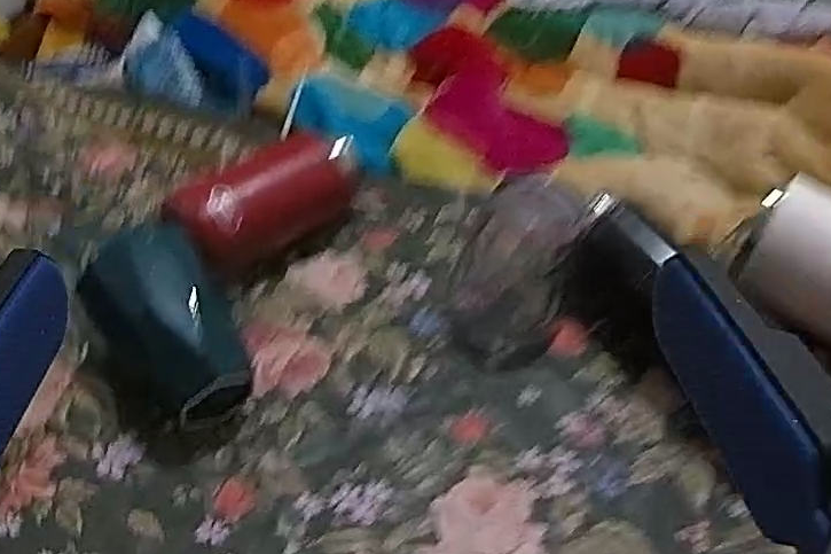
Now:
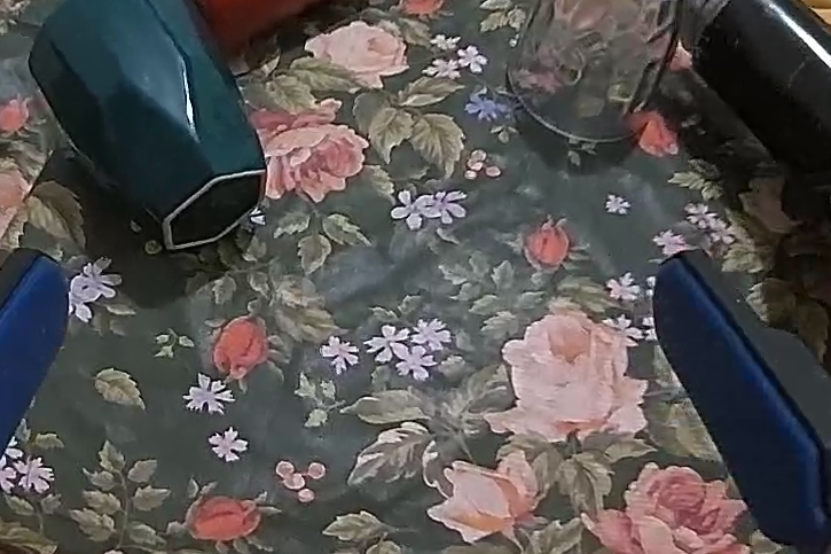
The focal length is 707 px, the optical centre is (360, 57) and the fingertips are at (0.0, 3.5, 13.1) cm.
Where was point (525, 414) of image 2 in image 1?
[447, 549]
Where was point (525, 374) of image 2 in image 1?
[448, 520]
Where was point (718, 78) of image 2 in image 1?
[616, 291]
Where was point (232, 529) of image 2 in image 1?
out of view
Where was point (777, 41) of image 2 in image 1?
[644, 267]
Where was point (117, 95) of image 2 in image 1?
[142, 316]
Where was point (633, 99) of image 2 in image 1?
[542, 314]
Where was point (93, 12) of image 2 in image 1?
[121, 253]
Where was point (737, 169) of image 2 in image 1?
[637, 359]
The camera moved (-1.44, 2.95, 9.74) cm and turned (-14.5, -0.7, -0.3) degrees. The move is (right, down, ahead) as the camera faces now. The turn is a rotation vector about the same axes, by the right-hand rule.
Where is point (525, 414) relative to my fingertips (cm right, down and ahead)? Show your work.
Same point in image 1: (447, 549)
Lens distortion: too large to triangulate
Depth by eye ≈ 21.8 cm
Right of the camera ≈ 5.7 cm
Down from the camera ≈ 12.4 cm
Offset = (right, down, depth) − fingertips = (5.7, 12.4, 21.8) − (0.0, 3.5, 13.1) = (5.7, 8.9, 8.7) cm
Between the fingers? no
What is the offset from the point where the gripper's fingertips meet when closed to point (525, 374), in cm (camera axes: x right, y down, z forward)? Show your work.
Same point in image 1: (448, 520)
Lens distortion: large, but it has little effect on this depth
Without the rotation = (448, 520) rotated by (14.5, 0.7, 0.3) degrees = (444, 297)
Parallax in x = 444 − 525 = -81 px
Pixels from centre = 444 − 360 = 84 px
Depth = (focal length × move right − pixels from centre × move ahead) / parallax = (707 × (-1.44) − 84 × 9.74) / (-81) = (-1018.08 − 818.16) / (-81) = -1836.24 / (-81) = 22.7 cm
Right of the camera ≈ 5.8 cm
Down from the camera ≈ 11.2 cm
Offset = (right, down, depth) − fingertips = (5.8, 11.2, 22.7) − (0.0, 3.5, 13.1) = (5.8, 7.7, 9.6) cm
Between the fingers? no
